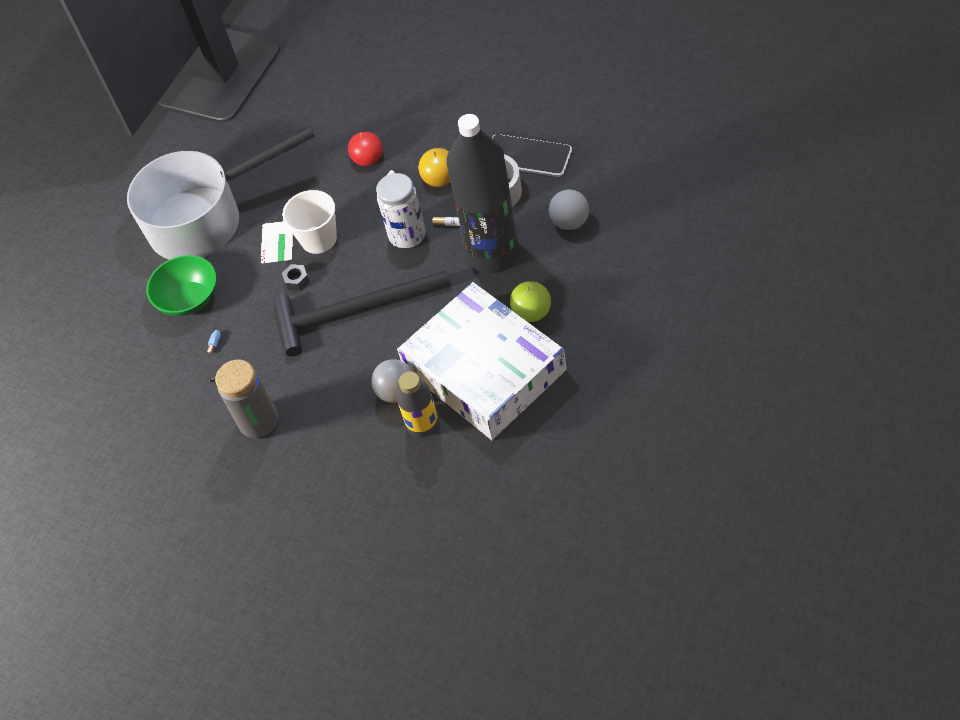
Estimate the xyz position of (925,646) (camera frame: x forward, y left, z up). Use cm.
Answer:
(167.5, -58.4, -37.6)

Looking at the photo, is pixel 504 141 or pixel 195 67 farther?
pixel 195 67

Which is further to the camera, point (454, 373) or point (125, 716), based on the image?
point (454, 373)

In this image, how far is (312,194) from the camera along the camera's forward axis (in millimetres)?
2148

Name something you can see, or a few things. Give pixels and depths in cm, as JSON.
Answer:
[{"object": "pot", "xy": [190, 194], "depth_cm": 227.3}, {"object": "card", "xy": [276, 242], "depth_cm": 219.1}]

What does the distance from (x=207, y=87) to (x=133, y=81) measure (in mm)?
232

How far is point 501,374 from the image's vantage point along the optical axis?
1918mm

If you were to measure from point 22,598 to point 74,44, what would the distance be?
118.8 cm

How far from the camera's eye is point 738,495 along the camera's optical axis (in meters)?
1.83

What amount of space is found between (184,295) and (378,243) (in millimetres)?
338

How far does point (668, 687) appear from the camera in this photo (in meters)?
1.69

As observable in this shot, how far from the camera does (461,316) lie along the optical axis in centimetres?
198.5

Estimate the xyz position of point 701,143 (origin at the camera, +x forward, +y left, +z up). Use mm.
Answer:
(2195, -381, 372)

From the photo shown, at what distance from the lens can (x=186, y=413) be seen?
2022 millimetres

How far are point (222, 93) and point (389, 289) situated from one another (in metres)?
0.60

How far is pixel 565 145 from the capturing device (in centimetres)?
222.0

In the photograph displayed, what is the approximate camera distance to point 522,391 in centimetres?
190.7

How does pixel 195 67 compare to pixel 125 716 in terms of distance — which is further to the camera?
pixel 195 67
